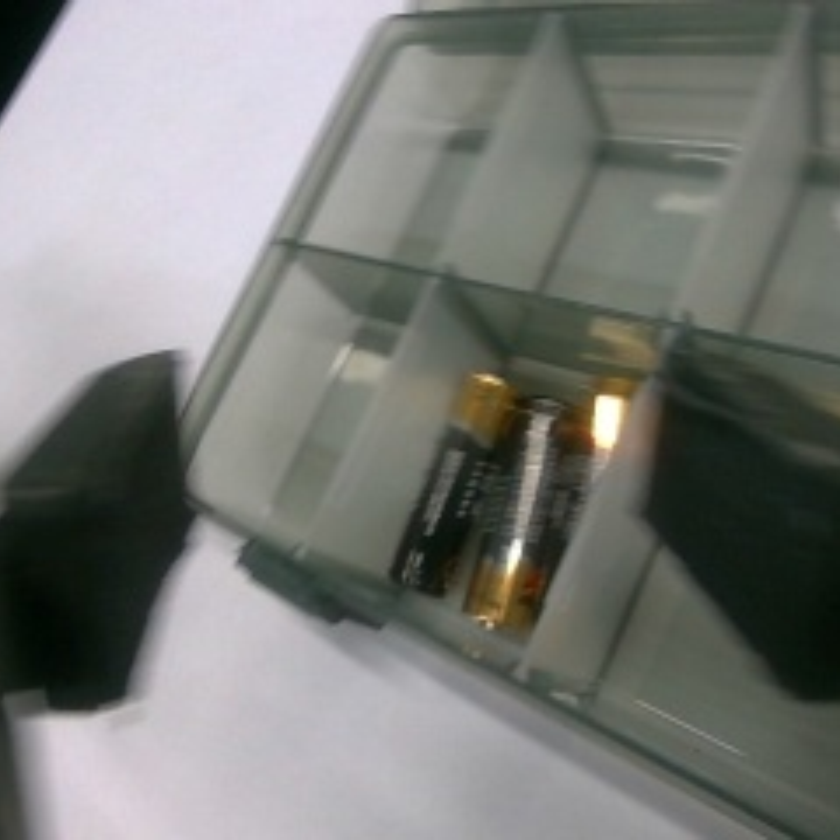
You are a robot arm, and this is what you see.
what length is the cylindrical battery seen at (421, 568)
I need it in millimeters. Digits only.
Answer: 48
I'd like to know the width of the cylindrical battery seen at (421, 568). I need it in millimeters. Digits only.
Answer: 12
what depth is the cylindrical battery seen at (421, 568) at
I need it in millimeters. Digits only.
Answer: 165
